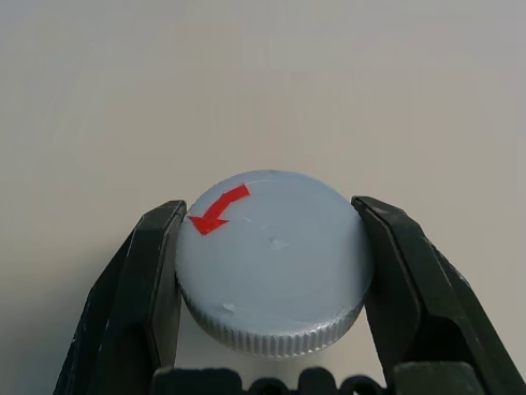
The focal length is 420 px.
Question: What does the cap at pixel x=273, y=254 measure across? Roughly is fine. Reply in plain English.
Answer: It's about 5 cm across.

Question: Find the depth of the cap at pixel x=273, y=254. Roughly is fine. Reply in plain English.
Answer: Its depth is about 11 cm.

